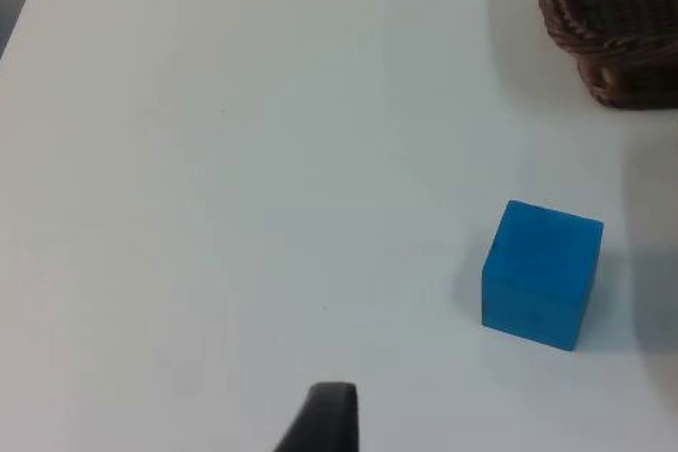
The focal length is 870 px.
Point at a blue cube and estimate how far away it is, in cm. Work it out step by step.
Position in the image: (542, 259)
Opposite edges: (521, 336), (554, 211)
Apparent size = √((554 - 521)² + (336 - 211)²) = 129 px
True size ≈ 6.5 cm
Distance = focal length · true size / apparent size = 870 · 6.5 / 129 = 43.8 cm
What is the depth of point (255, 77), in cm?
58.8
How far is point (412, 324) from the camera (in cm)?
45.6
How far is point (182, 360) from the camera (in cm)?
45.2
